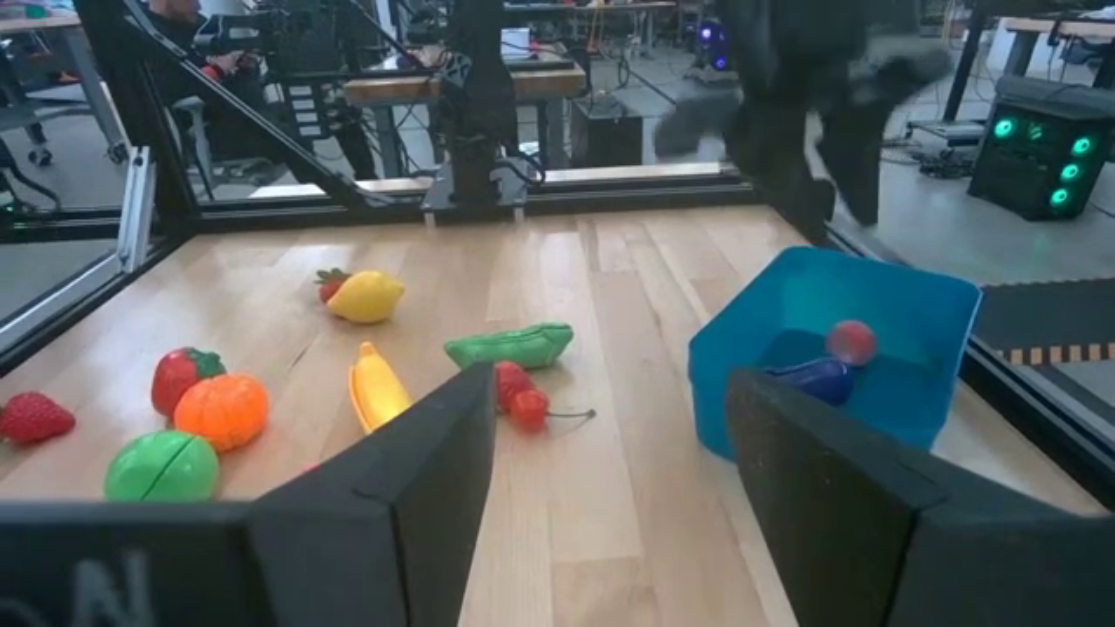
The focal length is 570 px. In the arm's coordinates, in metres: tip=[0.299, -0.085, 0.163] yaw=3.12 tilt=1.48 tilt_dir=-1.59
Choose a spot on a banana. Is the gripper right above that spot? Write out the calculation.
Banana: at (377, 392)
Going straight down, the gripper lands: below the image
Offset right in the image ≈ -0.125 m
Offset up in the image ≈ 0.205 m
Image right, in the arm's axes = (cos(yaw), sin(yaw)) = (cos(3.12), sin(3.12)) = (-1.000, 0.022)
Image up, in the arm's axes = (-sin(yaw), cos(yaw)) = (-0.022, -1.000)
Move = offset right * image right + offset up * image up = -0.125 * (-1.000, 0.022) + 0.205 * (-0.022, -1.000) = (0.120, -0.208) m
New position = tip + move = (0.299, -0.085) + (0.120, -0.208) = (0.419, -0.293) m
Length of the move = sqrt(0.120^2 + (-0.208)^2) = 0.240 m
Lined up (within 0.02 m)? 0.240 >= 0.02, so no
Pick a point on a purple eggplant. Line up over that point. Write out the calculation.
Purple eggplant: at (819, 377)
Going straight down, the gripper lands: below the image
Offset right in the image ≈ 0.150 m
Offset up in the image ≈ 0.210 m
Image right, in the arm's axes = (cos(yaw), sin(yaw)) = (cos(3.12), sin(3.12)) = (-1.000, 0.022)
Image up, in the arm's axes = (-sin(yaw), cos(yaw)) = (-0.022, -1.000)
Move = offset right * image right + offset up * image up = 0.150 * (-1.000, 0.022) + 0.210 * (-0.022, -1.000) = (-0.155, -0.207) m
New position = tip + move = (0.299, -0.085) + (-0.155, -0.207) = (0.144, -0.292) m
Length of the move = sqrt((-0.155)^2 + (-0.207)^2) = 0.259 m
Already lined up (within 0.02 m)? 0.259 >= 0.02, so no
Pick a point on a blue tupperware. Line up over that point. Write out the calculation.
Blue tupperware: at (819, 288)
Going straight down, the gripper lands: below the image
Offset right in the image ≈ 0.187 m
Offset up in the image ≈ 0.309 m
Image right, in the arm's axes = (cos(yaw), sin(yaw)) = (cos(3.12), sin(3.12)) = (-1.000, 0.022)
Image up, in the arm's axes = (-sin(yaw), cos(yaw)) = (-0.022, -1.000)
Move = offset right * image right + offset up * image up = 0.187 * (-1.000, 0.022) + 0.309 * (-0.022, -1.000) = (-0.194, -0.305) m
New position = tip + move = (0.299, -0.085) + (-0.194, -0.305) = (0.105, -0.390) m
Length of the move = sqrt((-0.194)^2 + (-0.305)^2) = 0.361 m
Already lined up (within 0.02 m)? 0.361 >= 0.02, so no
